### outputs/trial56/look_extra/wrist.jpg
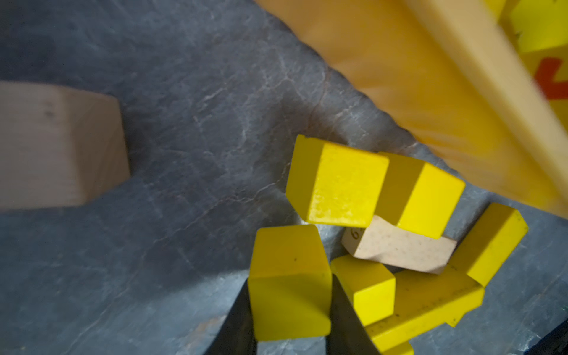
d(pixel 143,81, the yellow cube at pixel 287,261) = 8 cm
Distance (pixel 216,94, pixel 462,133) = 9 cm
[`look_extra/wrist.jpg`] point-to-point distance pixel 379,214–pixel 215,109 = 9 cm
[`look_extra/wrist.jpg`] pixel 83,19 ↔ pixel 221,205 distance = 8 cm
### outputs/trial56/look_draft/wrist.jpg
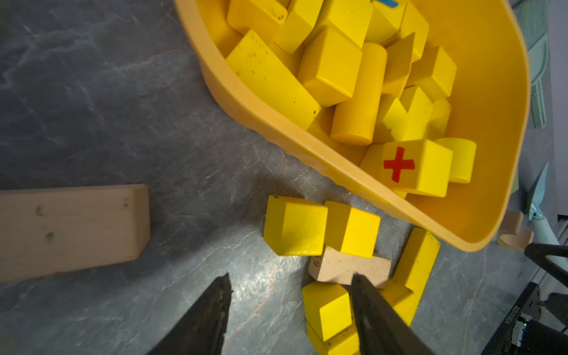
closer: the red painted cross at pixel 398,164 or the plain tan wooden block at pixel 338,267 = the red painted cross
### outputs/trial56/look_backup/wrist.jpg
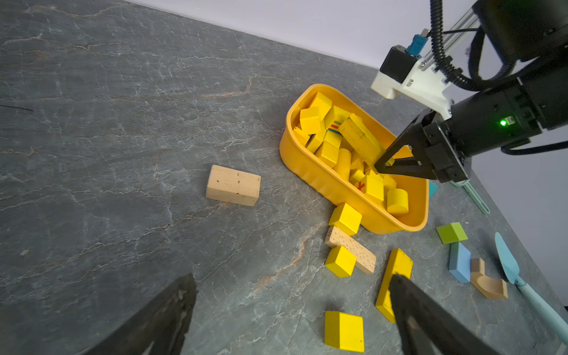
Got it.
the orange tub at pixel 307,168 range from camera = 28 cm
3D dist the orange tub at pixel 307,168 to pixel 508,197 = 59 cm
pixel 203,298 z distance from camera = 20 cm
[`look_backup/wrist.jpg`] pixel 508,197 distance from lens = 51 cm
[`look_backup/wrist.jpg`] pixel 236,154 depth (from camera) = 29 cm
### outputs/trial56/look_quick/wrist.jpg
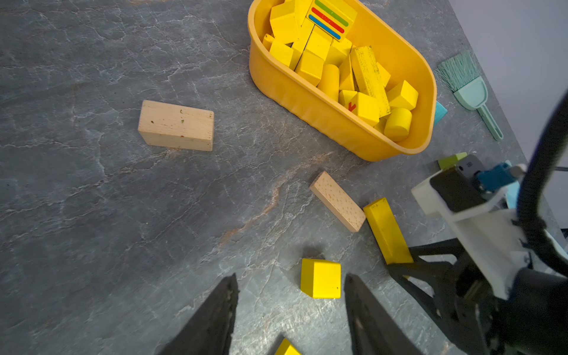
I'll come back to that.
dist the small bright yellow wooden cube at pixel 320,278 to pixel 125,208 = 19 cm
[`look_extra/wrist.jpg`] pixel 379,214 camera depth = 10 cm
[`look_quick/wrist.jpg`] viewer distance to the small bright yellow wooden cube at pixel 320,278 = 19 cm
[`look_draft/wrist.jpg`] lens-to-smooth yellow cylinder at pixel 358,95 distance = 13 cm
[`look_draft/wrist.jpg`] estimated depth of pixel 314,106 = 13 cm
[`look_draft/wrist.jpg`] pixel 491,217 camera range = 15 cm
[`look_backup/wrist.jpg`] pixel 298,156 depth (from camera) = 27 cm
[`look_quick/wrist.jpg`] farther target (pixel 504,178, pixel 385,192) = pixel 385,192
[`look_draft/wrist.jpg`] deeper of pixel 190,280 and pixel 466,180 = pixel 466,180
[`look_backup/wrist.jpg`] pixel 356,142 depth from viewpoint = 31 cm
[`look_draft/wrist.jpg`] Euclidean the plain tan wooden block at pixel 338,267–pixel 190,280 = 10 cm
